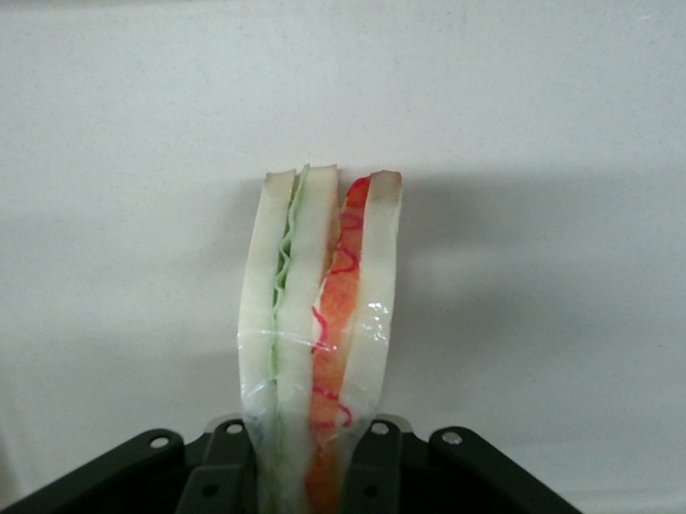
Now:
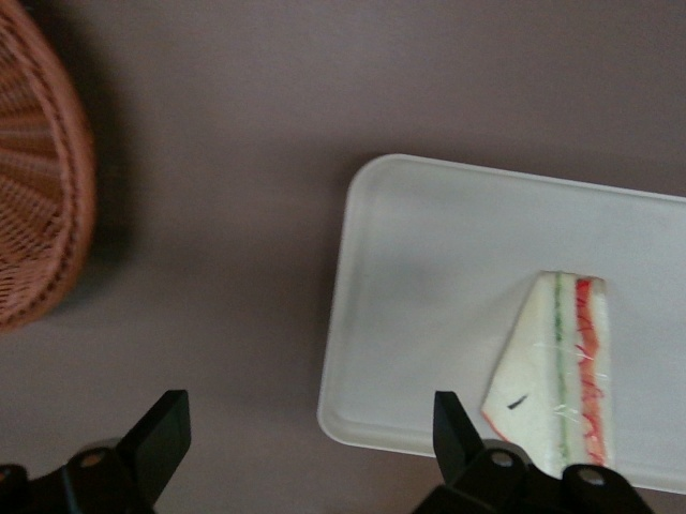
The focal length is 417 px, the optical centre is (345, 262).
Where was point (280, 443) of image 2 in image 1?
out of view
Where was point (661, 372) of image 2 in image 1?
[565, 328]
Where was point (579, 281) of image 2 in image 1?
[347, 185]
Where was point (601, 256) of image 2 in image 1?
[372, 129]
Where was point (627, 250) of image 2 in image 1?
[414, 105]
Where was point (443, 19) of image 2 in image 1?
out of view
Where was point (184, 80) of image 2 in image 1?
out of view
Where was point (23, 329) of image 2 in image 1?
out of view
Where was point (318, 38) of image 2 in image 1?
out of view
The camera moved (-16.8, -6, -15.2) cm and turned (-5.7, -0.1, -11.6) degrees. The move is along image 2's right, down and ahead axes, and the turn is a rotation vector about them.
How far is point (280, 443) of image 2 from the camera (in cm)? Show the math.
In image 1: out of view, so can't triangulate
Estimated depth ≈ 40.4 cm
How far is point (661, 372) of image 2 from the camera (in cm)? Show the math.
In image 1: (565, 328)
Lens distortion: small
Corrected for the turn = (565, 328) rotated by (5.7, 0.1, 11.6) degrees = (549, 328)
Disparity in x = 549 - 661 = -112 px
Pixels from centre = 549 - 345 = 204 px
Depth = (focal length × move right - pixels from centre × move ahead) / disparity = (417 × (-16.8) - 204 × (-15.2)) / (-112) = (-7005.6 - (-3100.8)) / (-112) = -3904.8 / (-112) = 34.9 cm
